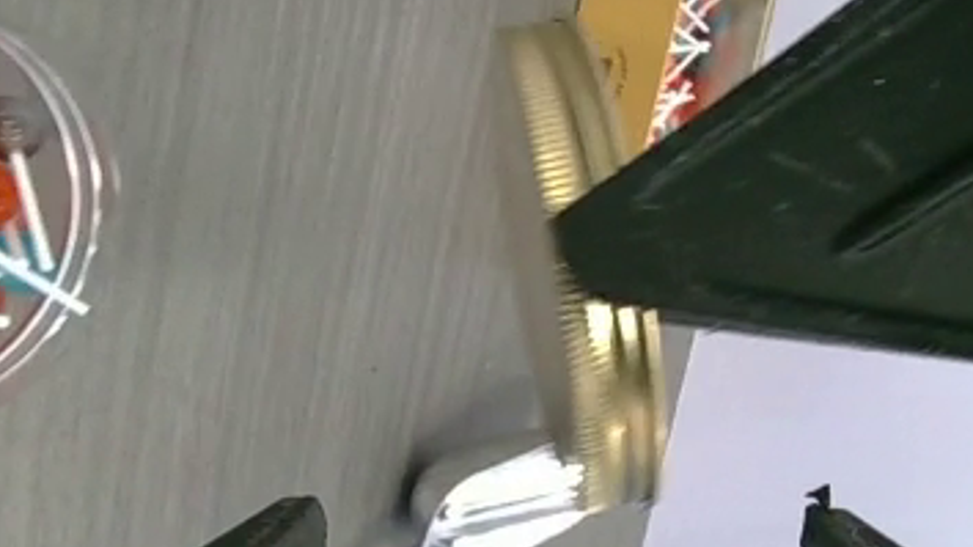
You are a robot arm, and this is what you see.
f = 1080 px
Switching sharp focus from the scoop @ [501, 498] to the gold lid @ [611, 402], should the focus distance move farther or nearer?
(A) nearer (B) farther

(A)

Imagine walking toward the camera from a point far beyond both objects along its line of sight. Which would you reach first, the gold lid @ [611, 402] or the scoop @ [501, 498]?
(A) the scoop (B) the gold lid

(A)

